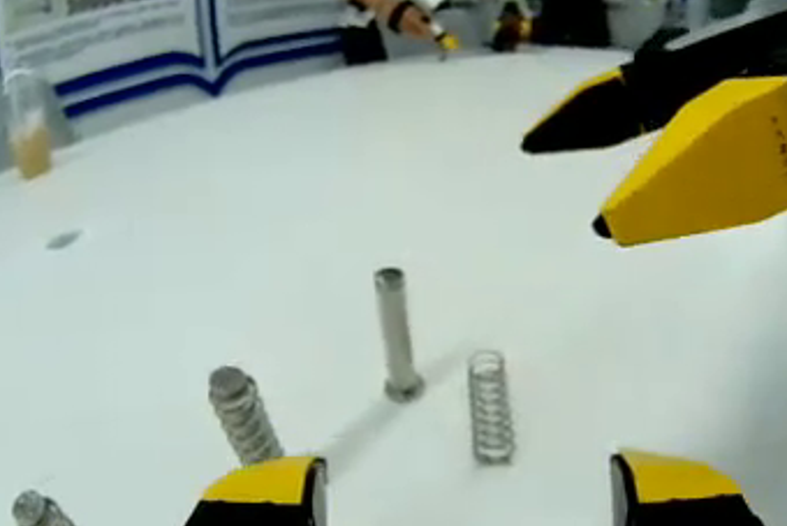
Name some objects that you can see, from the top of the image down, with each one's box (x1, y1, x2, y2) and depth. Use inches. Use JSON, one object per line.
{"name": "metal spring", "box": [468, 350, 516, 463], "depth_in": 7.0}
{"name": "metal spring", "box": [208, 366, 285, 466], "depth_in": 5.0}

